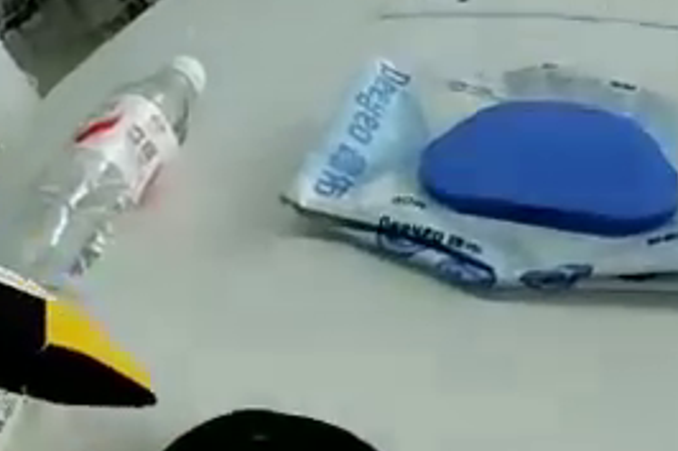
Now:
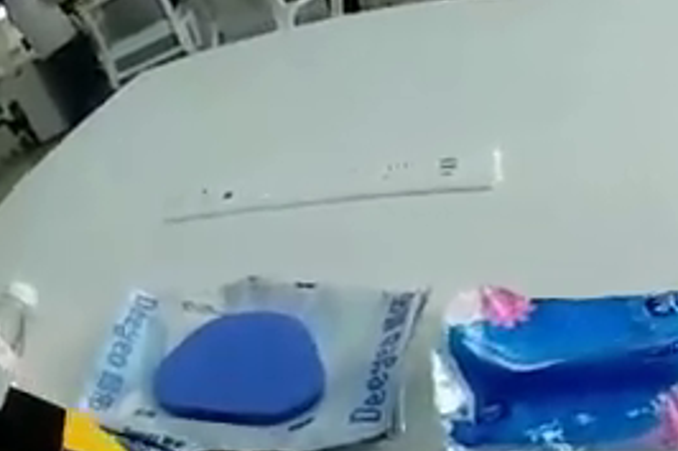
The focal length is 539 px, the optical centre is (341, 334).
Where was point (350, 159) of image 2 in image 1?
out of view
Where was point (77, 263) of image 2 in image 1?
[256, 56]
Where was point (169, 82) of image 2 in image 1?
out of view
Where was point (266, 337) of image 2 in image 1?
[585, 131]
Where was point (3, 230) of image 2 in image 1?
[141, 41]
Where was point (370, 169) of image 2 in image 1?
[638, 1]
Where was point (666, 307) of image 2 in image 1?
out of view
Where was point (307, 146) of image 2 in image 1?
out of view
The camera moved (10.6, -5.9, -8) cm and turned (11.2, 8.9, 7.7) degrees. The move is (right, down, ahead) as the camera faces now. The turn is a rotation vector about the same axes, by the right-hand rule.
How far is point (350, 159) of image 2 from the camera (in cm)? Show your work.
Match in image 1: out of view, so can't triangulate
Depth by eye ≈ 45.2 cm
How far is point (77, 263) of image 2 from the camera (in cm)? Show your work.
Match in image 1: (256, 56)
Lens distortion: too large to triangulate
Depth by eye ≈ 47.6 cm
